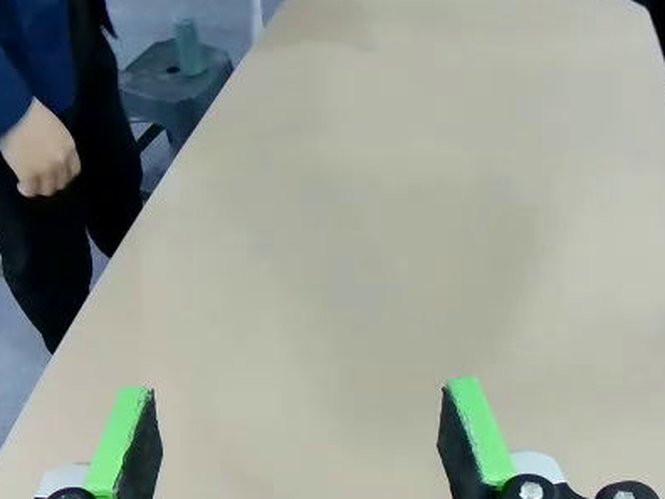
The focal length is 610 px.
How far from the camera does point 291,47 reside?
2.629ft

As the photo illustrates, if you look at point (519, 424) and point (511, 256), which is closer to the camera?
point (519, 424)

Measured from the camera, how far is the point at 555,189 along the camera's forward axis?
2.100ft

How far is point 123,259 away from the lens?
56.8 centimetres

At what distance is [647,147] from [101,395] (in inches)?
26.58

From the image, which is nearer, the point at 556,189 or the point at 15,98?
the point at 15,98

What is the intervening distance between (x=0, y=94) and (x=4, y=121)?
0.026 meters

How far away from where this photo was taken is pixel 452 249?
58.4cm

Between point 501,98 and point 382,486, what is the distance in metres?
0.506

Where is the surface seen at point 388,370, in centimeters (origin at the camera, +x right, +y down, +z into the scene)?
(4.7, 10.1, 50.1)

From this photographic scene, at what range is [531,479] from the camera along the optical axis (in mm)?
103

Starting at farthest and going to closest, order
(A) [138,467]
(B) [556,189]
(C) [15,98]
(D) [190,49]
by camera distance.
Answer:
(D) [190,49], (B) [556,189], (C) [15,98], (A) [138,467]

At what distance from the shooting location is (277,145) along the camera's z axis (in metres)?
0.673

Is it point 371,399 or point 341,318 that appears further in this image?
point 341,318

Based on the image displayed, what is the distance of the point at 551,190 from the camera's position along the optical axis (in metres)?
0.638

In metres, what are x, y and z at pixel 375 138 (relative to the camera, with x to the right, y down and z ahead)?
(0.049, -0.125, 0.682)

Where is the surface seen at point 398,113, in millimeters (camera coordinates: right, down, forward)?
(80, -161, 711)

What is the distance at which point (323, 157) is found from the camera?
663mm

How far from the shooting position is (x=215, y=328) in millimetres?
523

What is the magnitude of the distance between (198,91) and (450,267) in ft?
3.651

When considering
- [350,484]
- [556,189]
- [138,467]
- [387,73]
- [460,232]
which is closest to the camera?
[138,467]

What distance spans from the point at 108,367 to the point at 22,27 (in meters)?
0.379

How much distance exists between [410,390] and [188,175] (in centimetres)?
33.1
